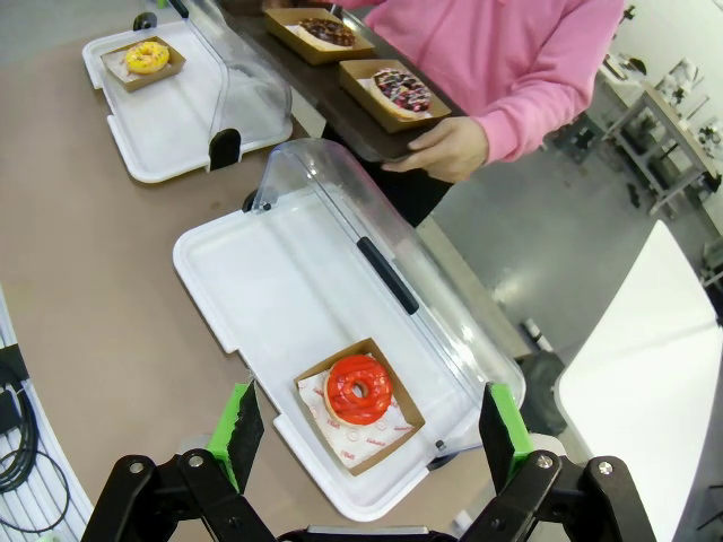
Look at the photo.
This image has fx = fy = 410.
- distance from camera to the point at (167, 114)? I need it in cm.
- 64 centimeters
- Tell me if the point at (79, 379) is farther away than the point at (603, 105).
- no
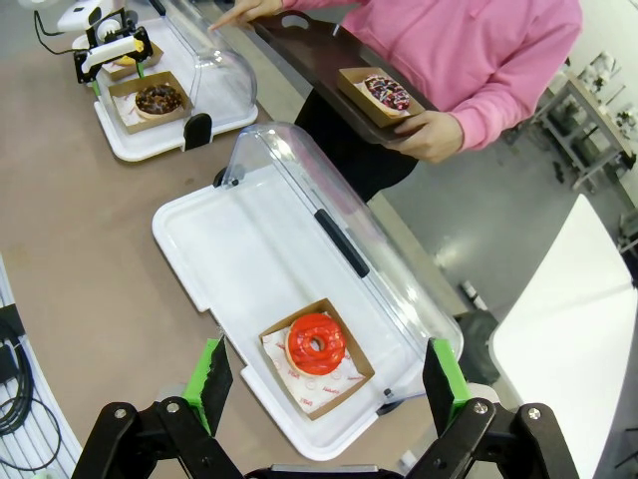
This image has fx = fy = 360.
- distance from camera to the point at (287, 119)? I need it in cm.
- 210 centimeters
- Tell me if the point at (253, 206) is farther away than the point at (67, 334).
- yes
